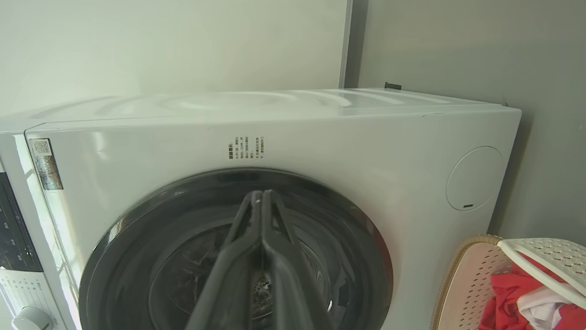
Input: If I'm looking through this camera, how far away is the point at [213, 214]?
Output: 16.1 in
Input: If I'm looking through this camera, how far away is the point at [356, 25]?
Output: 39.5 in
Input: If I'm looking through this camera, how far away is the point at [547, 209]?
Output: 17.8 in
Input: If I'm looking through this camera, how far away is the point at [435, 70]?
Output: 27.8 in
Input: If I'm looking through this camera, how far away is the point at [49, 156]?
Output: 13.4 in
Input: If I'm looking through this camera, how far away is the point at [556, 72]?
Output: 17.6 in
